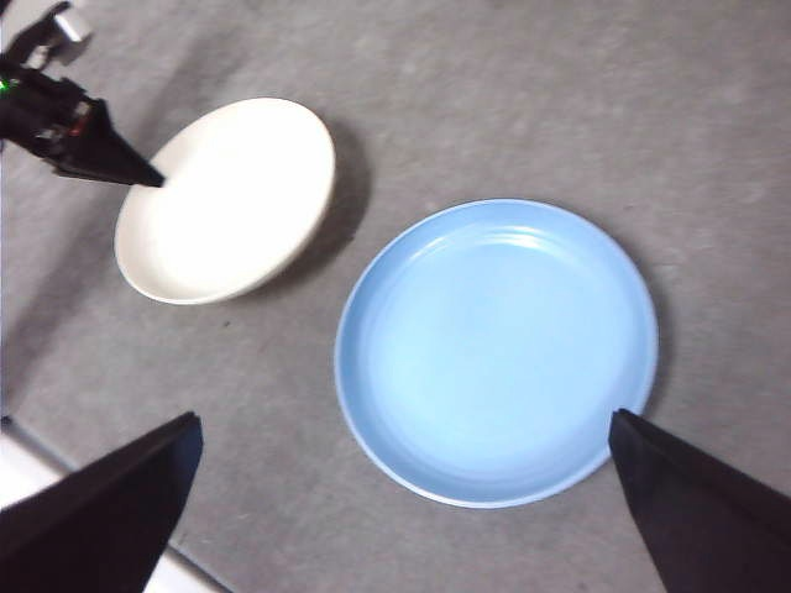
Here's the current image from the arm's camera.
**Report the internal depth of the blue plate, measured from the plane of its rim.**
2.0 cm

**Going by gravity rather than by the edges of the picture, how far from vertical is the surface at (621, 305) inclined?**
54°

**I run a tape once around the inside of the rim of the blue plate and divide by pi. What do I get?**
19.1 cm

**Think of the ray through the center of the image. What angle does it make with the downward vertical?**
30°

